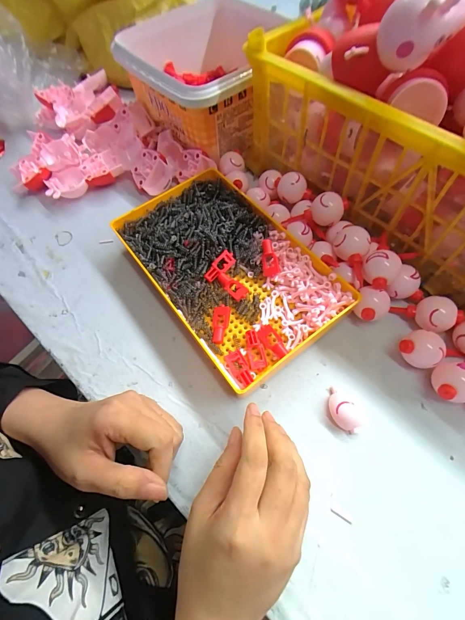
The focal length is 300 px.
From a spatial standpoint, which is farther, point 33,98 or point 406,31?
point 33,98

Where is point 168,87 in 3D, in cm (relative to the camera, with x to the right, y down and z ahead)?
(-7.5, -25.9, 34.5)

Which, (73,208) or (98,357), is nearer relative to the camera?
(98,357)

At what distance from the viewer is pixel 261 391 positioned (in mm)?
280

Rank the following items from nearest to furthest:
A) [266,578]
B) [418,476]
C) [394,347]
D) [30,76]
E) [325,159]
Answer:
[266,578] → [418,476] → [394,347] → [325,159] → [30,76]

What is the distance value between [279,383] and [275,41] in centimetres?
36.5

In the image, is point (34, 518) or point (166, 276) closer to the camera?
point (34, 518)

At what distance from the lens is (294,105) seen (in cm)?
33.2

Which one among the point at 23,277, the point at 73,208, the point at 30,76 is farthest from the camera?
the point at 30,76

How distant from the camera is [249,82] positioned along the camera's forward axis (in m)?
0.35

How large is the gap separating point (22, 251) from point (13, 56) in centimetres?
32.5

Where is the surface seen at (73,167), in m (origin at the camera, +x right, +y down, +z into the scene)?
(-0.225, -0.202, 0.420)

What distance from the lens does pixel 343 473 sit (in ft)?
0.81

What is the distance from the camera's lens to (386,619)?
20.6cm

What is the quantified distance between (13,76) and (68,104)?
8.4 centimetres

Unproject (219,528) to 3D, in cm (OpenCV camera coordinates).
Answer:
(-0.8, 13.2, 18.0)

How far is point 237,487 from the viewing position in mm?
187

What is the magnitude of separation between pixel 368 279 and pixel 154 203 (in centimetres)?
25.6

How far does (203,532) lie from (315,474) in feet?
0.35

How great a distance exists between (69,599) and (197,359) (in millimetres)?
188

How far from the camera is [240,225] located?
0.33m

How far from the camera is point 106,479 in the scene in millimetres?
195

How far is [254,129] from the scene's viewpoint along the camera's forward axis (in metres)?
0.40
